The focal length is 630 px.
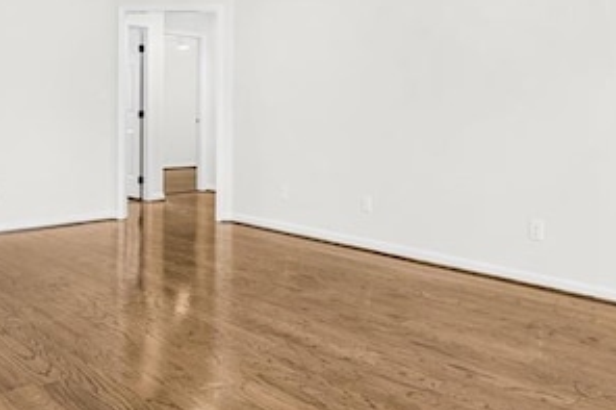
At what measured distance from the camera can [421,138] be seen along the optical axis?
4.54m

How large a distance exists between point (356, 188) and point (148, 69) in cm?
353

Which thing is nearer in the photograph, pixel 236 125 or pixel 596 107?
pixel 596 107

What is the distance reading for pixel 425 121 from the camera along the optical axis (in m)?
4.50

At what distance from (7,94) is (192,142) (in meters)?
5.26

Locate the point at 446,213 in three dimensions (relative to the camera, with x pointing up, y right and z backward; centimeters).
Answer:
(-3, 94, -449)

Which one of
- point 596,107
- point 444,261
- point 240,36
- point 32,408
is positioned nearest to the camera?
point 32,408

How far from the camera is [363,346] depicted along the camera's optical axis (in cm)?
308

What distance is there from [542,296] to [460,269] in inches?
24.3

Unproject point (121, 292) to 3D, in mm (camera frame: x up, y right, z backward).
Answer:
(-508, -1121, -3770)

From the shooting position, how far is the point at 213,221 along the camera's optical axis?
6.15m

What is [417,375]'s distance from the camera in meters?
2.78

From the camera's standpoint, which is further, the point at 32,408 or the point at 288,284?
the point at 288,284

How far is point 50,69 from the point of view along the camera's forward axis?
5608mm

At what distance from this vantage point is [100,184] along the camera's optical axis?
6151 millimetres

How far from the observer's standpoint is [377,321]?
11.2 ft

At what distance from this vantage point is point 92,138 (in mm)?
6003

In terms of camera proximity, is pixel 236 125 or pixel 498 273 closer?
pixel 498 273

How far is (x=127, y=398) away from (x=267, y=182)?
3413 mm

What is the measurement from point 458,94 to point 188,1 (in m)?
2.91

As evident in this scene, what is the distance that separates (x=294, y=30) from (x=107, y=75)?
2.03m

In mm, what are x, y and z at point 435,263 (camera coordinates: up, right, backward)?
(-379, 873, -4563)

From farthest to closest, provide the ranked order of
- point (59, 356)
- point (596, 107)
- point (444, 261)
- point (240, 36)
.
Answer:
1. point (240, 36)
2. point (444, 261)
3. point (596, 107)
4. point (59, 356)
